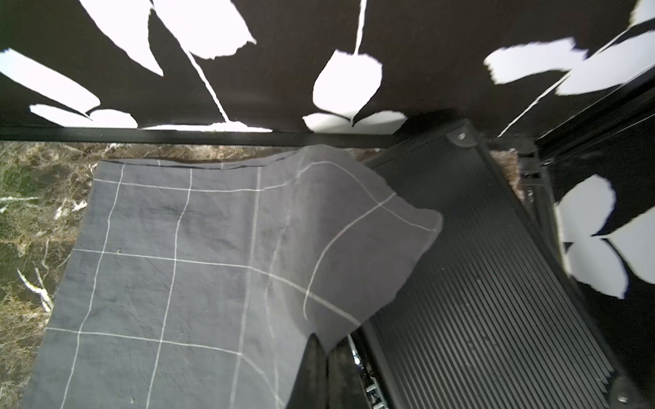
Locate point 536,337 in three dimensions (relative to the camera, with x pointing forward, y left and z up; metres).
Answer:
(0.201, -0.187, -0.105)

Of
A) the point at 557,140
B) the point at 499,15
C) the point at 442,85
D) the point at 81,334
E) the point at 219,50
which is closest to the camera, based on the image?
the point at 499,15

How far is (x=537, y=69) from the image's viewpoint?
0.23 m

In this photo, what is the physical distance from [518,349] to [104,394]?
1.404 ft

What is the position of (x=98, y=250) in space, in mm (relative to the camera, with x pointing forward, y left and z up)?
(298, 294, -51)

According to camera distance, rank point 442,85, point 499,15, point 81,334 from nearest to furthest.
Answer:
point 499,15 → point 442,85 → point 81,334

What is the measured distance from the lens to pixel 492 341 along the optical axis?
202 mm

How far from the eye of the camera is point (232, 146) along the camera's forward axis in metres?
0.33

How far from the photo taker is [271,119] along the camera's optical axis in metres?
0.31

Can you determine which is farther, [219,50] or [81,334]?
[81,334]

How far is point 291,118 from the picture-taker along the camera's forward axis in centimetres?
30.7

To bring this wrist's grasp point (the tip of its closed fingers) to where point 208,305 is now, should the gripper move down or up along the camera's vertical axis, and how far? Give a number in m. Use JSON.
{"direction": "down", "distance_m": 0.042}

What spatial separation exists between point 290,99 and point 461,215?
0.731ft

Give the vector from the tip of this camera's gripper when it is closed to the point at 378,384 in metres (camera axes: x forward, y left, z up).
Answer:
(0.112, -0.049, -0.097)

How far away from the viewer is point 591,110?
273 mm

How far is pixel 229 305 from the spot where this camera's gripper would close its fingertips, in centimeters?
16.9

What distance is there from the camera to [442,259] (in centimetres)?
21.9

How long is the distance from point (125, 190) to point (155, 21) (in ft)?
0.73

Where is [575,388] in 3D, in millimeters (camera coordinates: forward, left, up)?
(191, -211, -140)

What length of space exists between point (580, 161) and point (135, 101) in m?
0.58

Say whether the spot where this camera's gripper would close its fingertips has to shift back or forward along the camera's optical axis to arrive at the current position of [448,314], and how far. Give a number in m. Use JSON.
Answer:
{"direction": "forward", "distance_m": 0.113}

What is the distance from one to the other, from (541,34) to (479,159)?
0.10m

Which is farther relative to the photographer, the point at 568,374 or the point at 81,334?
the point at 81,334

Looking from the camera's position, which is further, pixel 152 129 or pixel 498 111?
pixel 152 129

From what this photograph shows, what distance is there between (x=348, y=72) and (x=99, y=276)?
37.7cm

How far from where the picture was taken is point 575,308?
205 millimetres

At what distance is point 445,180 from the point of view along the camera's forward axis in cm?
23.7
